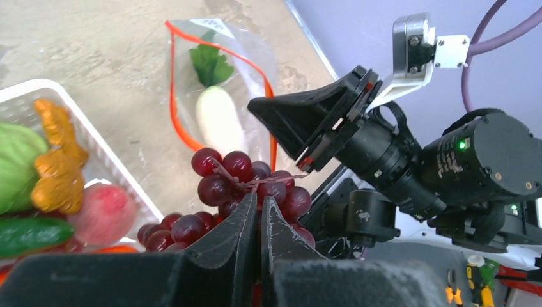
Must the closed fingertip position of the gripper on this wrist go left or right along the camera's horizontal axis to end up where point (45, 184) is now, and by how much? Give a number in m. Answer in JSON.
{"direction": "left", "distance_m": 0.203}

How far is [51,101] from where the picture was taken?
304 mm

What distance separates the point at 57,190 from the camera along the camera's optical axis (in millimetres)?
255

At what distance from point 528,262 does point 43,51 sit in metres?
0.711

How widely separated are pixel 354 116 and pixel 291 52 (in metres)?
0.421

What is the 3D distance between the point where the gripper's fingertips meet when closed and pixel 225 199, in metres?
0.034

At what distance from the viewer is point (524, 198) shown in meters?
0.176

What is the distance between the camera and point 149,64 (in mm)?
432

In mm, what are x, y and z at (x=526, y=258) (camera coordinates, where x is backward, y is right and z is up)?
(-370, 341, -140)

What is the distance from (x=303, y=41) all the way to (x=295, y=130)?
409 mm

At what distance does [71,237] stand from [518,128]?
1.274 ft

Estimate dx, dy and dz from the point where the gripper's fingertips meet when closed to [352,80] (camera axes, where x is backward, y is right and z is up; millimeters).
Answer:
(-81, 72, 86)

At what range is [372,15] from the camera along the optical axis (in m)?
0.563

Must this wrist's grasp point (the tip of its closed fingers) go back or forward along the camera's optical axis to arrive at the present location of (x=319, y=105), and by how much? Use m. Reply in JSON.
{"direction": "forward", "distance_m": 0.100}

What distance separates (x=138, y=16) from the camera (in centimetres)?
43.9

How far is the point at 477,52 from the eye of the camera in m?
0.177

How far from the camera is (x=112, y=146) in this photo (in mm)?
383

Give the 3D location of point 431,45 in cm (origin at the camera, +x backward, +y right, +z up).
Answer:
(-18.7, 10.7, 7.5)

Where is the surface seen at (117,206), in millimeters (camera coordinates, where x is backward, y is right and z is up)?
(-307, -177, -59)

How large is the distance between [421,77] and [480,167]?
2.97 inches

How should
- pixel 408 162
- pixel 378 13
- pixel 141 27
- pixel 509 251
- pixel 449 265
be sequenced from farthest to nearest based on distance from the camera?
pixel 449 265
pixel 378 13
pixel 141 27
pixel 509 251
pixel 408 162

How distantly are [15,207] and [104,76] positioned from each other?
0.210 m

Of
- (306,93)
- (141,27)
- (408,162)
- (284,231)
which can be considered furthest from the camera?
(141,27)

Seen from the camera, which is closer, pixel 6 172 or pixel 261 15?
pixel 6 172

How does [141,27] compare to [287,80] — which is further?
[287,80]

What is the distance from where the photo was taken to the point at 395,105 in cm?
22.6

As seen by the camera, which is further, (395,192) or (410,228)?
(410,228)
